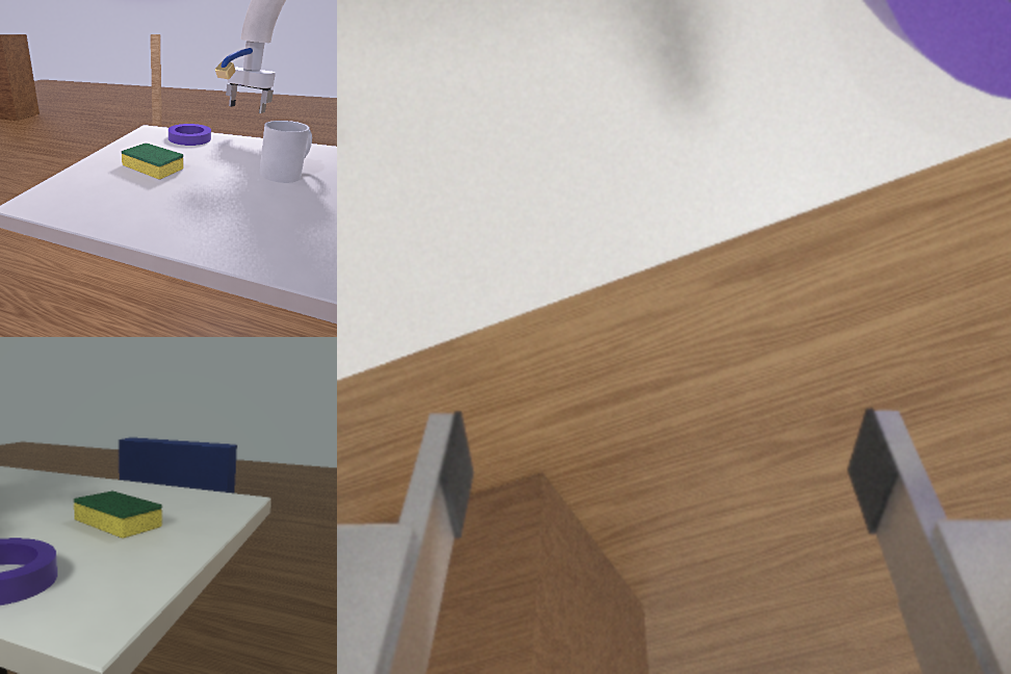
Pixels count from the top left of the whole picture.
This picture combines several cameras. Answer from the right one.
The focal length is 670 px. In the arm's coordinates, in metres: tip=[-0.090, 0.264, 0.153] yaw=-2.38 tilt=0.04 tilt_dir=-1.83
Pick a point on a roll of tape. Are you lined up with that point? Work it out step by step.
Roll of tape: pixel (957, 8)
Going straight down, the gripper lands at: (637, 250)
Error right in the picture ≈ 0.065 m
Error up in the picture ≈ 0.076 m
Picture right, in the arm's axes = (cos(yaw), sin(yaw)) = (cos(-2.38), sin(-2.38)) = (-0.724, -0.690)
Picture up, in the arm's axes = (-sin(yaw), cos(yaw)) = (0.690, -0.724)
Move = error right × picture right + error up × picture up = 0.065 × (-0.724, -0.690) + 0.076 × (0.690, -0.724) = (0.005, -0.100) m
Target = tip + move = (-0.090, 0.264) + (0.005, -0.100) = (-0.085, 0.164) m
Length of the move = √(0.005² + (-0.100)²) = 0.100 m
Lined up (within 0.02 m)? 0.100 ≥ 0.02, so no
